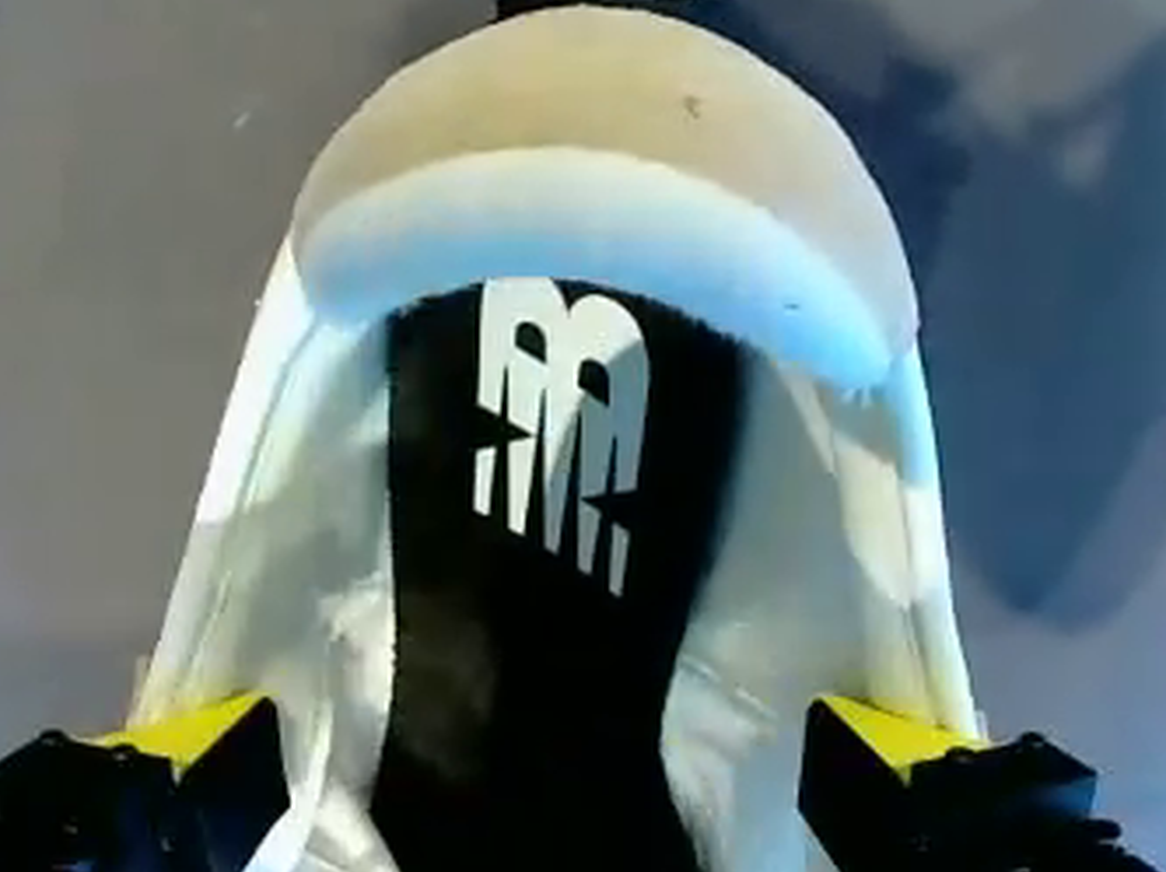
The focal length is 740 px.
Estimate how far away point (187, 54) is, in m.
0.145
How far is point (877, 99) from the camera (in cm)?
14.5
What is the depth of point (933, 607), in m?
0.084
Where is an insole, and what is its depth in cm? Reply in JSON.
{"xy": [561, 414], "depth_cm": 12.3}
